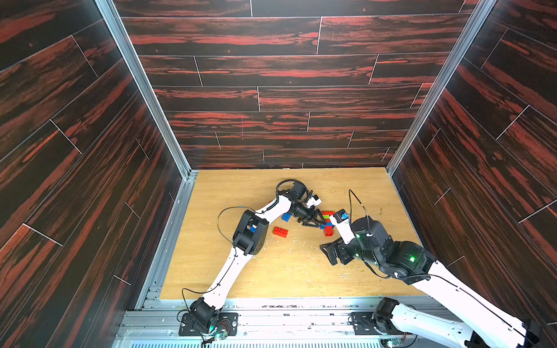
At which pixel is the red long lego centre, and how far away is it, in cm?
(278, 231), 96.7 cm
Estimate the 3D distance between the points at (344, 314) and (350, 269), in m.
0.170
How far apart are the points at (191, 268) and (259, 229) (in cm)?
42.5
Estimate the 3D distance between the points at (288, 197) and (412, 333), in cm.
56.2
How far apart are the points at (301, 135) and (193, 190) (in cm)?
63.9
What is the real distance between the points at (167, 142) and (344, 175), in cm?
95.0
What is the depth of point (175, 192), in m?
1.164
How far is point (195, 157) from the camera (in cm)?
119.5
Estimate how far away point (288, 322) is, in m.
0.769
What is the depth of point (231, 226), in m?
1.008
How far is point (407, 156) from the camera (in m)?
1.103
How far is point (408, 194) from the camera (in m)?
1.096
